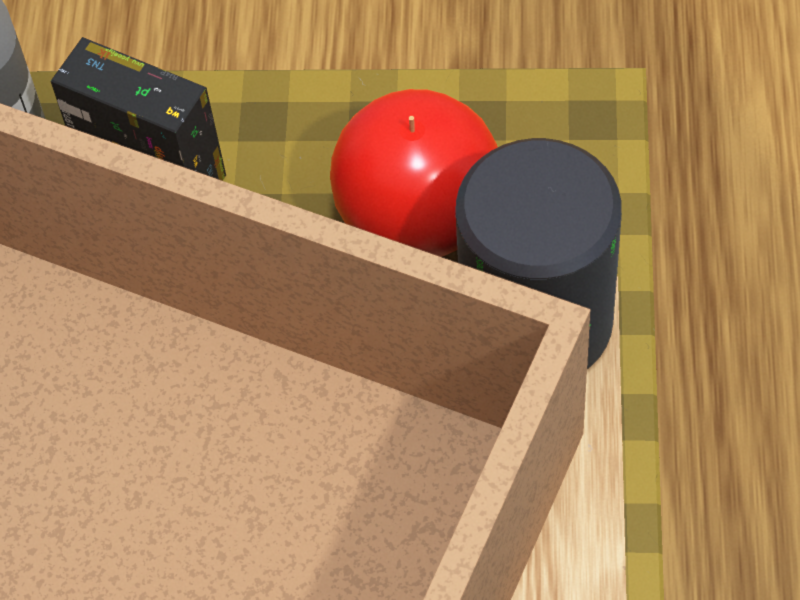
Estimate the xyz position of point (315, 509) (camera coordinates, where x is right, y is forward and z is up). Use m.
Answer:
(-0.040, 0.975, -0.098)

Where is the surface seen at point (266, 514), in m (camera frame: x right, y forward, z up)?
(-0.062, 0.975, -0.100)

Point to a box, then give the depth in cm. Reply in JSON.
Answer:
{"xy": [138, 107], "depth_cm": 100.2}

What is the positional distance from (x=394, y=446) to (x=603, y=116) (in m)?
0.22

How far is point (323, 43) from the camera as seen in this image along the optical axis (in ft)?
6.13

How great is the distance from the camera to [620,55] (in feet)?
6.06

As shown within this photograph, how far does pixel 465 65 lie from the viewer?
185.0 centimetres

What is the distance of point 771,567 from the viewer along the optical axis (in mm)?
1599

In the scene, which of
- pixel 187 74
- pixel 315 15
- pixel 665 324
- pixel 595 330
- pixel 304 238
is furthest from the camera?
pixel 315 15

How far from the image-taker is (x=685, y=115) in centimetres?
181.1

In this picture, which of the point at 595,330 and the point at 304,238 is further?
the point at 595,330

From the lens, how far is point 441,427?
99.3cm

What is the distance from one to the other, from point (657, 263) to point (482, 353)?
0.83 meters

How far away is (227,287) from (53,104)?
183mm

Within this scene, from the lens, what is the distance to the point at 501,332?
908 millimetres

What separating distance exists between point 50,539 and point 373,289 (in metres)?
0.20

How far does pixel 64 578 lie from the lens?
96.4cm

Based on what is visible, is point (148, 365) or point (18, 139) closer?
point (18, 139)
